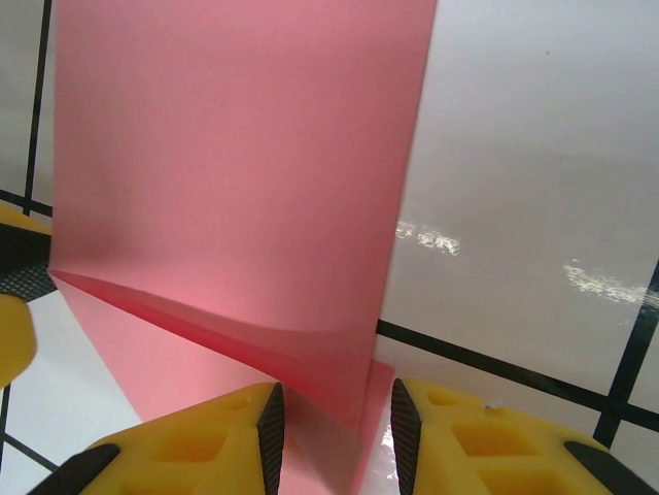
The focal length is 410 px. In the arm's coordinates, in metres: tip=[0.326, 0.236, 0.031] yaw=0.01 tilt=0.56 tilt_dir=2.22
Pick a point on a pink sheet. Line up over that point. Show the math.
Pink sheet: at (234, 134)
Spot straight below the gripper: (362, 376)
Gap right in the picture ≈ -0.035 m
Gap up in the picture ≈ 0.069 m
Picture right, in the arm's axes = (cos(yaw), sin(yaw)) = (cos(0.01), sin(0.01)) = (1.000, 0.010)
Picture up, in the arm's axes = (-sin(yaw), cos(yaw)) = (-0.010, 1.000)
Move = gap right × picture right + gap up × picture up = -0.035 × (1.000, 0.010) + 0.069 × (-0.010, 1.000) = (-0.036, 0.069) m
New position = tip + move = (0.326, 0.236) + (-0.036, 0.069) = (0.290, 0.305) m
Length of the move = √((-0.036)² + 0.069²) = 0.078 m
Lined up to begin with (within 0.02 m)? 0.078 ≥ 0.02, so no
